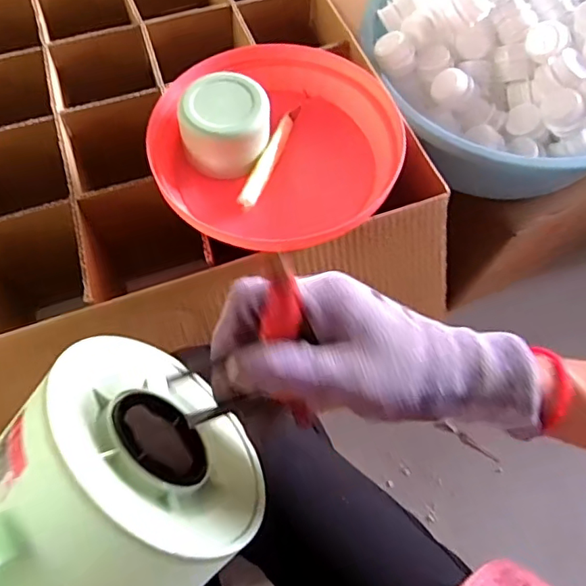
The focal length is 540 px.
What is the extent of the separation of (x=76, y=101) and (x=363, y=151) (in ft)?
1.22

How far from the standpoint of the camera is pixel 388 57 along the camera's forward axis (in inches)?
24.33

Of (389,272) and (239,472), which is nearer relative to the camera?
(239,472)

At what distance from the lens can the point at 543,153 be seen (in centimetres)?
63.6

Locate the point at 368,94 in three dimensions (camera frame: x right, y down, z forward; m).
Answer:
(0.073, -0.200, 0.517)

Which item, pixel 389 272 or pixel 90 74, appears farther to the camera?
pixel 90 74

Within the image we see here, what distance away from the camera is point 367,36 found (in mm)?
640

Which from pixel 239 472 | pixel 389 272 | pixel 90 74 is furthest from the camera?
pixel 90 74

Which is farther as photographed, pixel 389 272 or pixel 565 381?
pixel 389 272

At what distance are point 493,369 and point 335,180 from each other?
29.7cm

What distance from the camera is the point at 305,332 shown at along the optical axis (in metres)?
0.26

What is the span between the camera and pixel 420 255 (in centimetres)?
54.4

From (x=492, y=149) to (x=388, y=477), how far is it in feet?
1.68

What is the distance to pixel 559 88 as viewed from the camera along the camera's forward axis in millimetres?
599

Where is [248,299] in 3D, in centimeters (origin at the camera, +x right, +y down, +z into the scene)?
(-2.2, 0.1, 25.4)

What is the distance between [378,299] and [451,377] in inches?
1.88

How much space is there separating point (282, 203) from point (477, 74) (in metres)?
0.32

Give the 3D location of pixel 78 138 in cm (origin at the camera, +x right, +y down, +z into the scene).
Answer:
(-24.2, -17.6, 56.8)

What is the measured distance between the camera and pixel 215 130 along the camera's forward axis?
0.47 metres

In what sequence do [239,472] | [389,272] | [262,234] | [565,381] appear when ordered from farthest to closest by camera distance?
[389,272] → [262,234] → [239,472] → [565,381]

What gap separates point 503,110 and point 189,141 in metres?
0.40

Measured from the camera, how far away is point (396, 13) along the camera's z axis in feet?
2.10

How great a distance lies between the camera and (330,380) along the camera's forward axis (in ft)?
0.80
